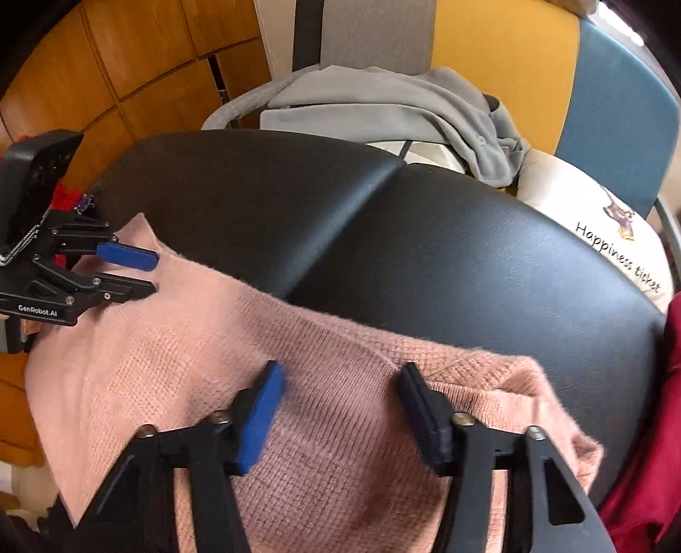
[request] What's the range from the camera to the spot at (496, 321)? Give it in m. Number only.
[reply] 0.16
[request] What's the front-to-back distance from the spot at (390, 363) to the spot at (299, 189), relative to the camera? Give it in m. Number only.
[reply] 0.11
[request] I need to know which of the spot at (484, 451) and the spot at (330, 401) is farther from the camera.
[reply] spot at (330, 401)
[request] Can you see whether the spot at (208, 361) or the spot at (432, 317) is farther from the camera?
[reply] spot at (432, 317)
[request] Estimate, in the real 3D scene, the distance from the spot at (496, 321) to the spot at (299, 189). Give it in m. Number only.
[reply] 0.21
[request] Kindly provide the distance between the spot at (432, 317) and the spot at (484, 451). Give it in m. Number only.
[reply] 0.11
